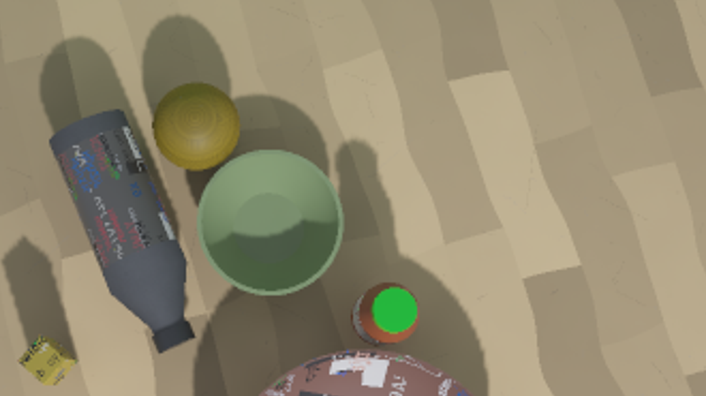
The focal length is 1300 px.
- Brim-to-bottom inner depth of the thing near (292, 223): 4 cm
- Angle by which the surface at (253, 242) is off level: 1 degree
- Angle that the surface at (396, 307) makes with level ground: 0 degrees
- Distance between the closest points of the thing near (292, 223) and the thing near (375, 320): 3 cm
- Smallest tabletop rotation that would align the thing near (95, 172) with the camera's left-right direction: 66 degrees
